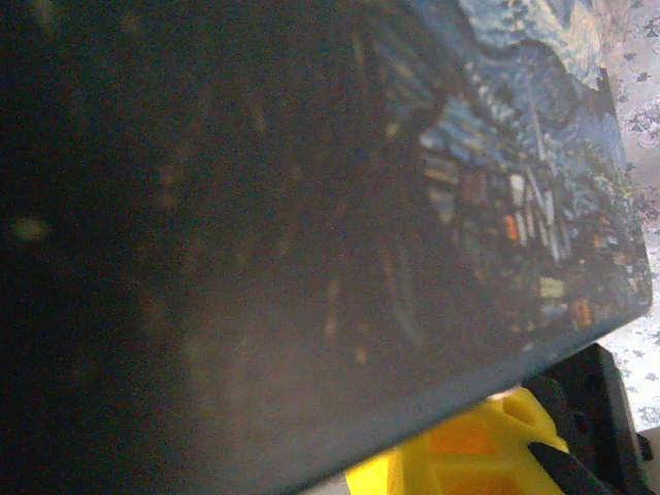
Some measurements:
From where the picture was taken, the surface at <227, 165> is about 3.6 cm away.
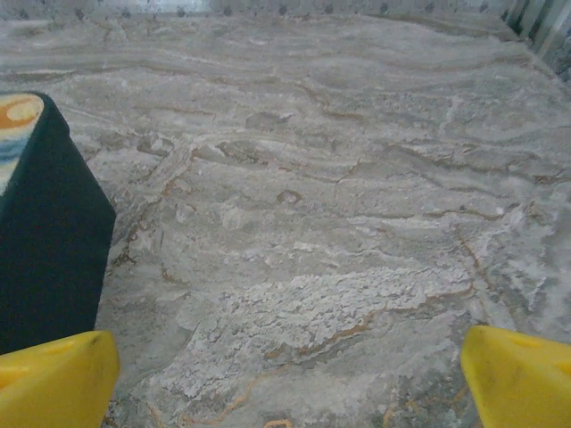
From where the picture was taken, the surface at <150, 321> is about 16.4 cm away.
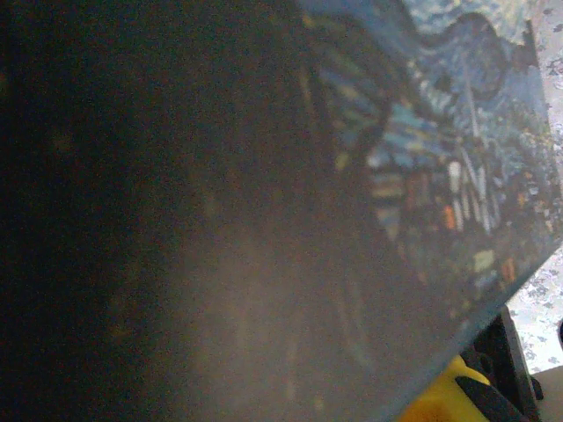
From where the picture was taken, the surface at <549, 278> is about 55.5 cm away.
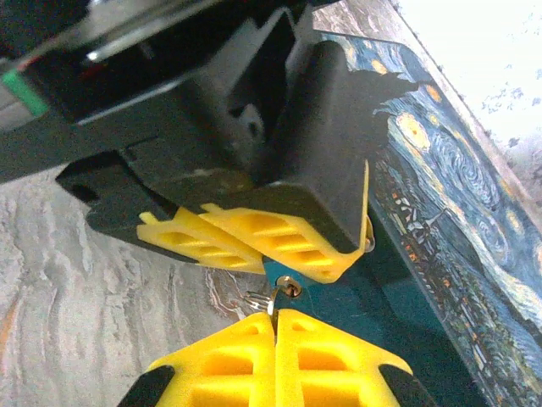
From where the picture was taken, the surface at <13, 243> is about 12.0 cm away.
